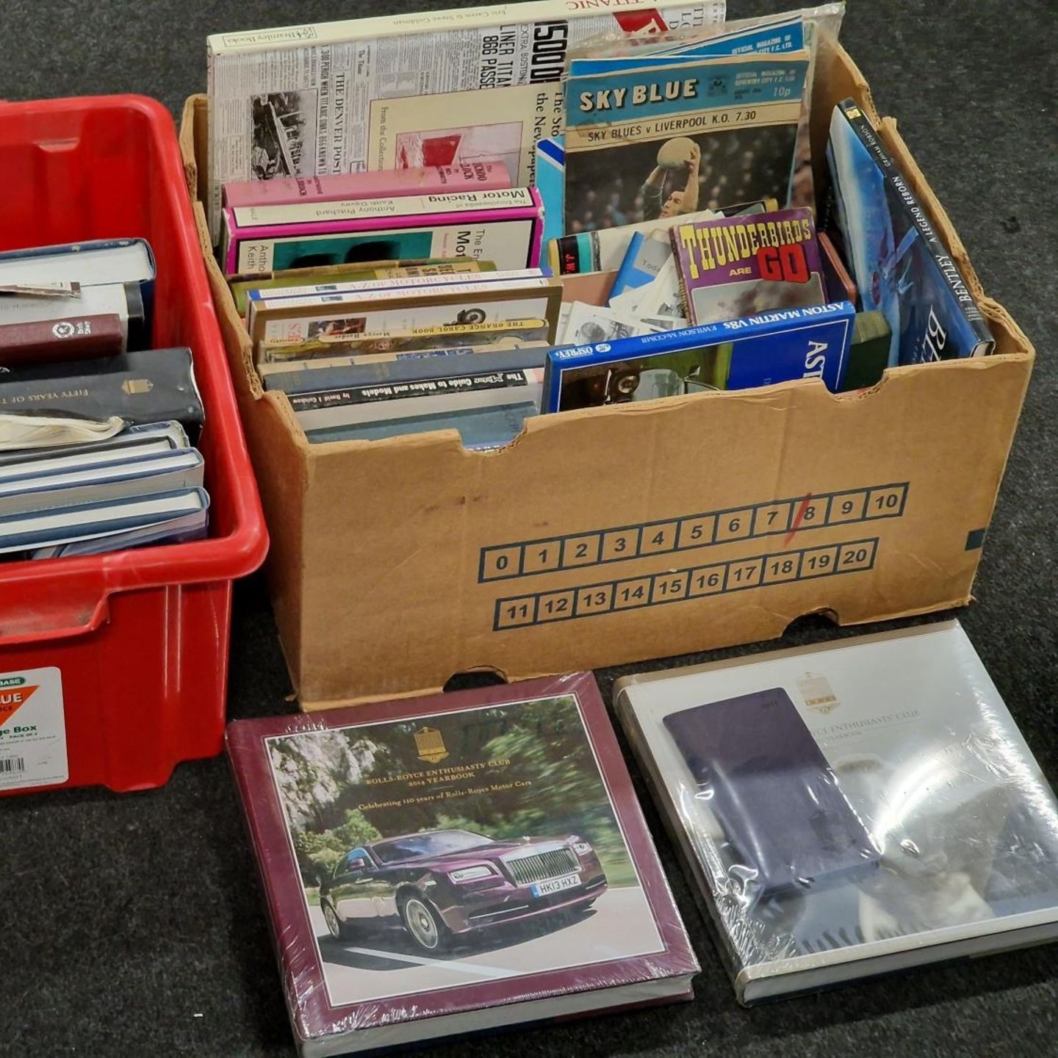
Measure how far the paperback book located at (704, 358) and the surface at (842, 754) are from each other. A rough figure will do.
1 ft
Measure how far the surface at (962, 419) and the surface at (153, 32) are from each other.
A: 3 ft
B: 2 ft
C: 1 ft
A
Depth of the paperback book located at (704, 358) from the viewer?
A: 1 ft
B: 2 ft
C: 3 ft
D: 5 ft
D
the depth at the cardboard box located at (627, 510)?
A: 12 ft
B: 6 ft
B
